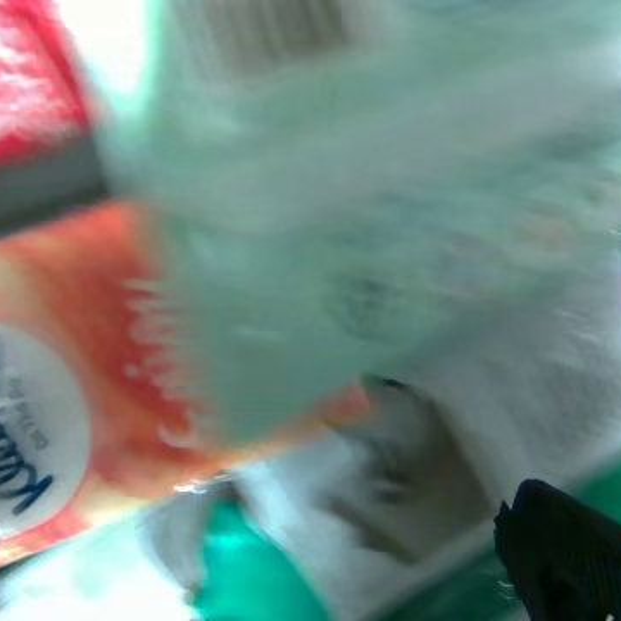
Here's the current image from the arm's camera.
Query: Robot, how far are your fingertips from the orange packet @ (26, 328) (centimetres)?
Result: Estimated at 4.5 cm.
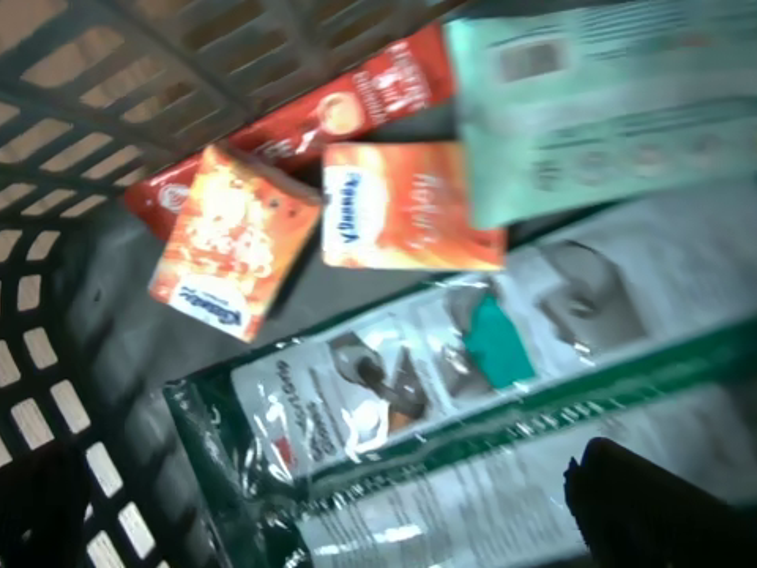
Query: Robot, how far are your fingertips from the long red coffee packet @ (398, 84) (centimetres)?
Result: Estimated at 17.3 cm.
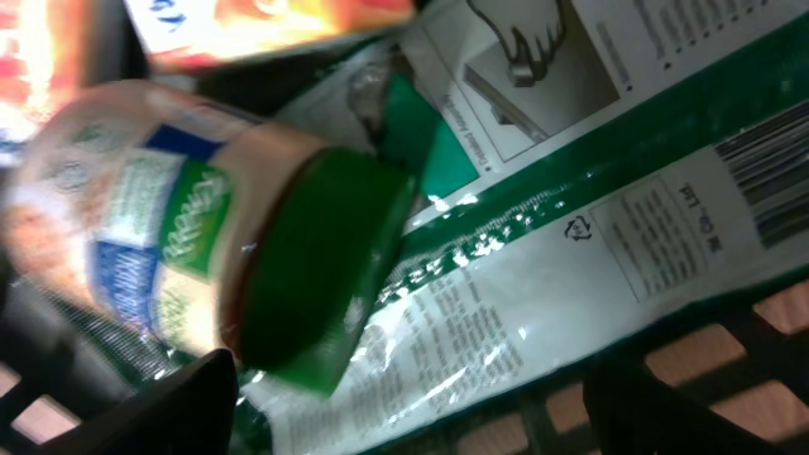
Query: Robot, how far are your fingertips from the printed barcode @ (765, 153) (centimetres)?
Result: Estimated at 11.7 cm.
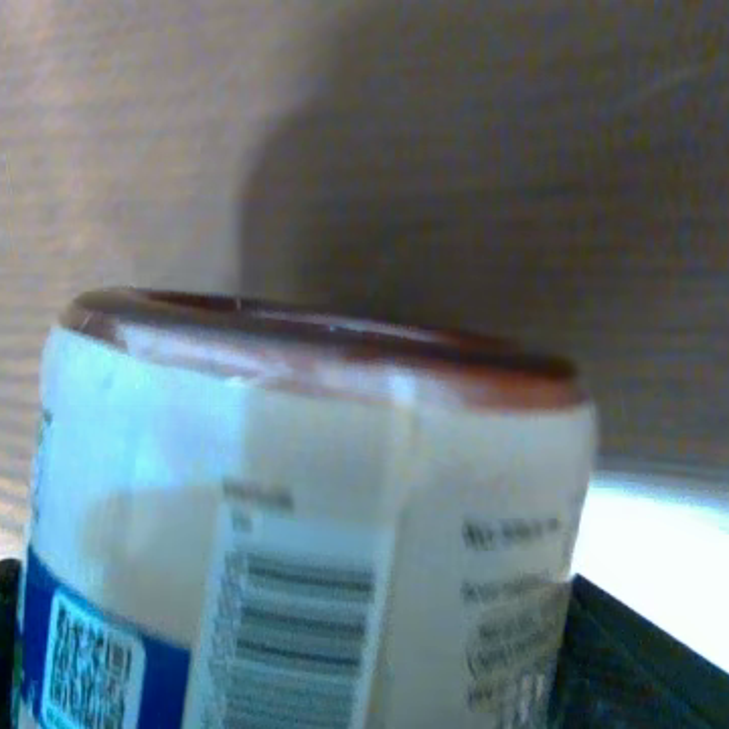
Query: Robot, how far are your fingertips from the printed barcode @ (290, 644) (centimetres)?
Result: Estimated at 3.5 cm.
